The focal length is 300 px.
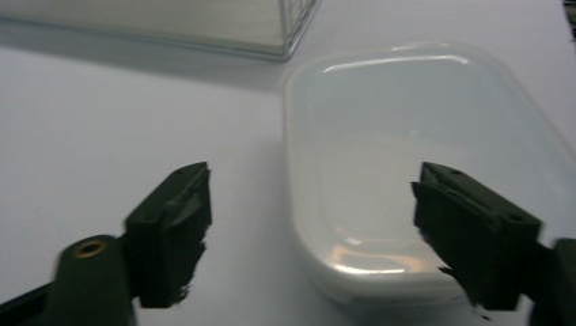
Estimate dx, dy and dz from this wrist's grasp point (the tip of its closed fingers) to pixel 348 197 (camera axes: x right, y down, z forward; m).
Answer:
(0.030, 0.016, 0.076)

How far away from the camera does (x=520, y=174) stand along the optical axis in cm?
18.7

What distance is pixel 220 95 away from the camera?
0.253 m

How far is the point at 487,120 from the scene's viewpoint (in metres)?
0.211

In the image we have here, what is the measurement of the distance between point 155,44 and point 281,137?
0.621ft

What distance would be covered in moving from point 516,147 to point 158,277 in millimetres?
229

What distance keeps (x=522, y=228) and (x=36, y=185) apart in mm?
283

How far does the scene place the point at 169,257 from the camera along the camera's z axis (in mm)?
67

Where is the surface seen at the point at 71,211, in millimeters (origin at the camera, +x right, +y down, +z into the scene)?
(-149, 34, 202)

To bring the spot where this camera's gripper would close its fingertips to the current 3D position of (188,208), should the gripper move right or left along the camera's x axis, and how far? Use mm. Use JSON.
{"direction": "left", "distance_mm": 35}

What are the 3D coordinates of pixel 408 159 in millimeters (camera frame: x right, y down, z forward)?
(82, -2, 200)

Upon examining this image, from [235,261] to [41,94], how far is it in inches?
10.14

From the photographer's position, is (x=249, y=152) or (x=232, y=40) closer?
(x=249, y=152)

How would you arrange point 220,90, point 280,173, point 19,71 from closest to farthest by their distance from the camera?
point 280,173
point 220,90
point 19,71

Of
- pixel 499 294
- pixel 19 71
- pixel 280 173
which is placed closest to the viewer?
pixel 499 294

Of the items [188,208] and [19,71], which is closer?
[188,208]

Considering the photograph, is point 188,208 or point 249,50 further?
point 249,50

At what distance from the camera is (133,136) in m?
0.236

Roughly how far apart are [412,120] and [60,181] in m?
0.262

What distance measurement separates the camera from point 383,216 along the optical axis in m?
0.178

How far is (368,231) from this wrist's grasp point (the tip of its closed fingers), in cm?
7.9

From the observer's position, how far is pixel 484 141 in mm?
202

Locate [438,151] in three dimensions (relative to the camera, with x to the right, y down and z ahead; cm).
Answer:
(10.3, -0.8, 20.1)

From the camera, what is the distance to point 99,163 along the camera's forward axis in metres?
0.224

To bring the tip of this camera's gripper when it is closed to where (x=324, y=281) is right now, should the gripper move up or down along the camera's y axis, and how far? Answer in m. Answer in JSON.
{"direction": "down", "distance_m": 0.055}

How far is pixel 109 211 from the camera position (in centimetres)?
20.0

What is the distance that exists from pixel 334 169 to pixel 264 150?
0.053m
